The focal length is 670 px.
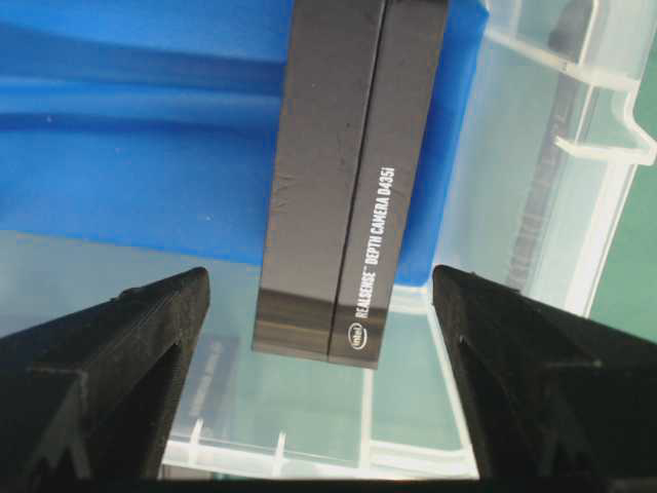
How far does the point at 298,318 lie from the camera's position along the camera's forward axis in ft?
0.871

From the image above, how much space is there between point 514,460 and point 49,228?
309 mm

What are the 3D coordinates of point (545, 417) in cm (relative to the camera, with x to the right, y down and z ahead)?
(3.0, 2.2, 9.1)

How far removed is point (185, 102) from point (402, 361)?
16.2 cm

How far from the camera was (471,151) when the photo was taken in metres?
0.315

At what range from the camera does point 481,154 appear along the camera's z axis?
0.989ft

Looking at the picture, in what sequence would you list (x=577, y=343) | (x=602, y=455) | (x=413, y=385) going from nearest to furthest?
(x=602, y=455), (x=577, y=343), (x=413, y=385)

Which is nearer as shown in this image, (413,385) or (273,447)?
(273,447)

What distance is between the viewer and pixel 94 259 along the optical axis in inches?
14.83

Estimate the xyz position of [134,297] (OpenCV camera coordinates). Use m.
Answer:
(-0.036, 0.008, 0.127)

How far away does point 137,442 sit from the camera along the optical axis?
0.396 feet

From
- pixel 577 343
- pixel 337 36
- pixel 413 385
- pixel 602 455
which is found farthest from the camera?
pixel 413 385

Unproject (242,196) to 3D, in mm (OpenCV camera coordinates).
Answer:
(-42, -30, 340)

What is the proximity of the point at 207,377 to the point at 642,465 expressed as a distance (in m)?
0.234

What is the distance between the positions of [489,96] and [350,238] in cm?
10.0

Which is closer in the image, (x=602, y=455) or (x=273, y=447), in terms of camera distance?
(x=602, y=455)

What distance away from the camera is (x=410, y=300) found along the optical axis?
1.193 feet

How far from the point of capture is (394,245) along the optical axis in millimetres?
253

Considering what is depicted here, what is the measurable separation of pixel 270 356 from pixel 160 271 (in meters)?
0.102

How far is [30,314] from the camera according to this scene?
393 millimetres

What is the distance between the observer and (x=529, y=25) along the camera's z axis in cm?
25.4

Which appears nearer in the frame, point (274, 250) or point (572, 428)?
point (572, 428)

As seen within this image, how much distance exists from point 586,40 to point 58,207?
275 mm
